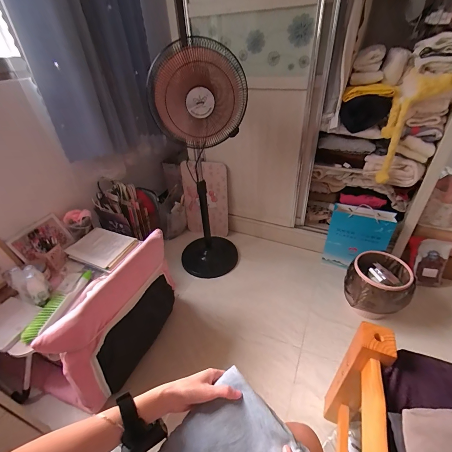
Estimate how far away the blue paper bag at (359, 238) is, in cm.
122.5
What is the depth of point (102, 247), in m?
1.139
